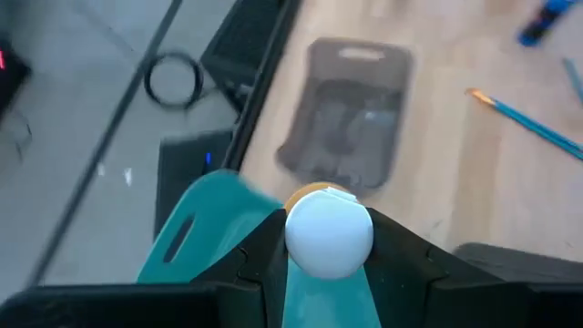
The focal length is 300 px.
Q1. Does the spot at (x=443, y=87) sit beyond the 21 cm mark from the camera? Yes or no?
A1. Yes.

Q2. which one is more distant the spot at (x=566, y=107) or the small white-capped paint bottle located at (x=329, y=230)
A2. The spot at (x=566, y=107).

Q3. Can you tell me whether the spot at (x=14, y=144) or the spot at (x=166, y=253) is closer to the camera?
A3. The spot at (x=166, y=253).

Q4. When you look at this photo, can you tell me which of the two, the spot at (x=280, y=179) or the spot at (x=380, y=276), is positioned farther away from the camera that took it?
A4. The spot at (x=280, y=179).

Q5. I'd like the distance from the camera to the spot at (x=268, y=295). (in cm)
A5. About 6.5 cm.

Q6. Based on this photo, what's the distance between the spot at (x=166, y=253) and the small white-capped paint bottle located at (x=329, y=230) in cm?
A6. About 30.0 cm.

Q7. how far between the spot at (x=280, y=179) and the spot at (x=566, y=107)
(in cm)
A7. About 40.9 cm.

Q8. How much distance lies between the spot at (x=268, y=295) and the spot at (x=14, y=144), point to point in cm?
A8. About 239.7 cm.

